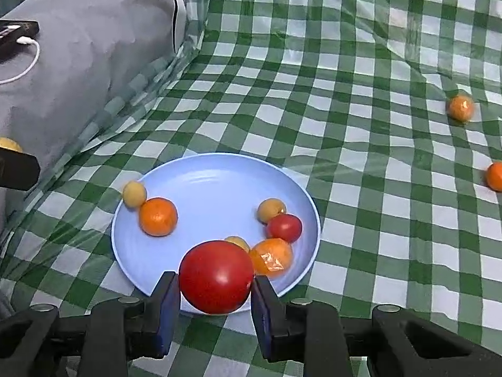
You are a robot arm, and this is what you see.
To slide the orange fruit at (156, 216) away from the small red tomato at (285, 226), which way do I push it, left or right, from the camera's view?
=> left
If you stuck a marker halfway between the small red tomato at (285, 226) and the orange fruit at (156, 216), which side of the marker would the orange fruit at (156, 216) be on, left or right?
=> left
